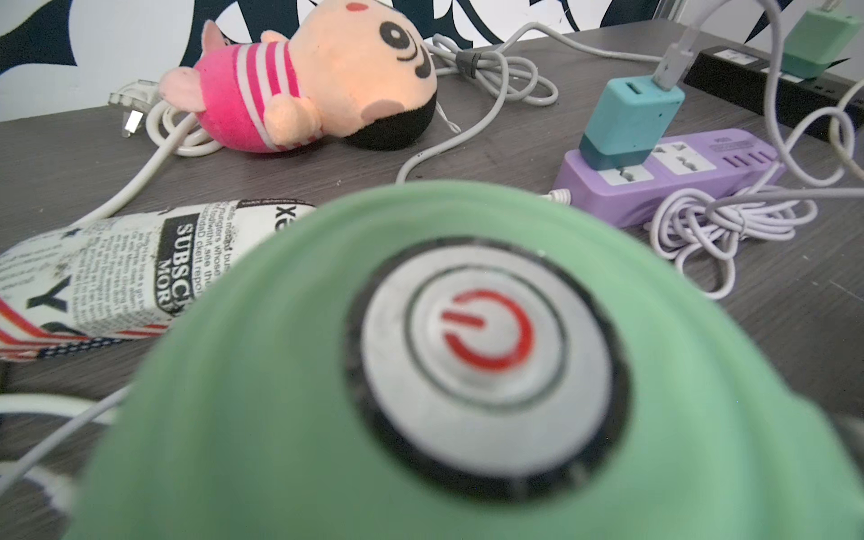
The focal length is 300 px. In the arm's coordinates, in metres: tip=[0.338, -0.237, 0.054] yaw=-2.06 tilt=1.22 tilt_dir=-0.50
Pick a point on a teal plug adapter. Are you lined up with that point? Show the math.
Teal plug adapter: pixel (634, 113)
Spot straight below the gripper: (438, 460)
Offset right in the picture ≈ 0.110 m
Offset up in the picture ≈ 0.146 m
Picture right, in the arm's axes = (cos(yaw), sin(yaw)) = (cos(-2.06), sin(-2.06)) = (-0.470, -0.883)
Picture up, in the arm's axes = (-sin(yaw), cos(yaw)) = (0.883, -0.470)
Move = offset right × picture right + offset up × picture up = 0.110 × (-0.470, -0.883) + 0.146 × (0.883, -0.470) = (0.077, -0.166) m
New position = tip + move = (0.338, -0.237) + (0.077, -0.166) = (0.415, -0.403) m
Distance to move = √(0.077² + (-0.166)²) = 0.183 m
Lined up (within 0.02 m)? 0.183 ≥ 0.02, so no
